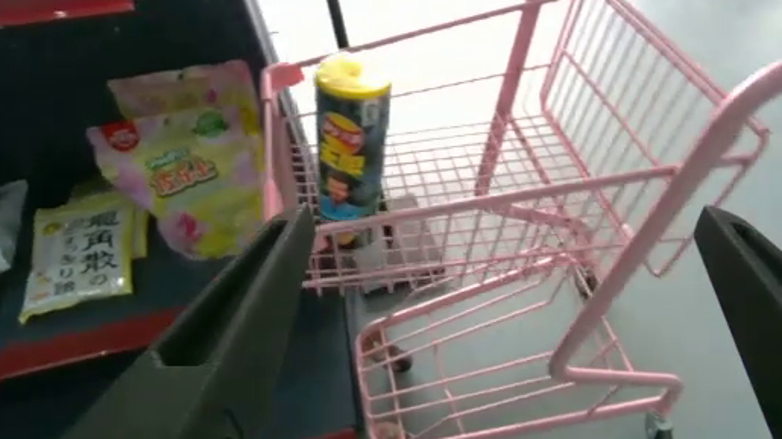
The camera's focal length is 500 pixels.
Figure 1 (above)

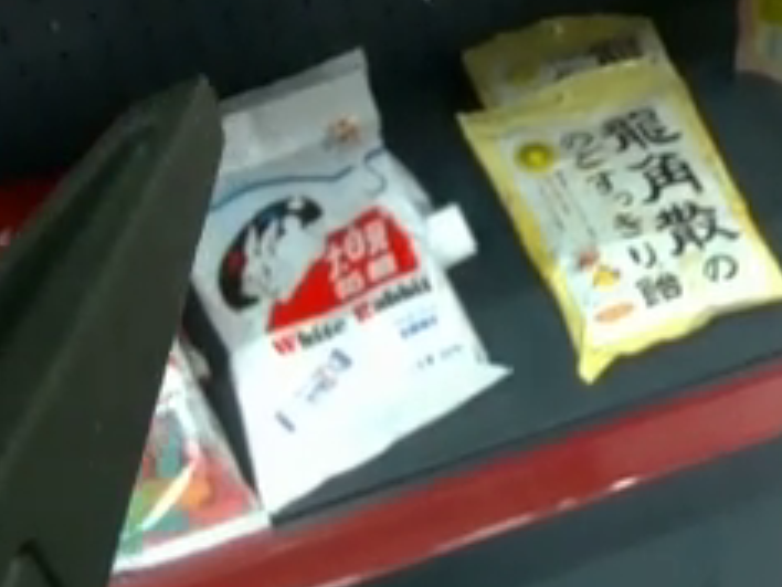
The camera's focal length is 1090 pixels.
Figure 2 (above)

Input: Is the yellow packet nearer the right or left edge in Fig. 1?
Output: left
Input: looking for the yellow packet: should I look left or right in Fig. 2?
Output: right
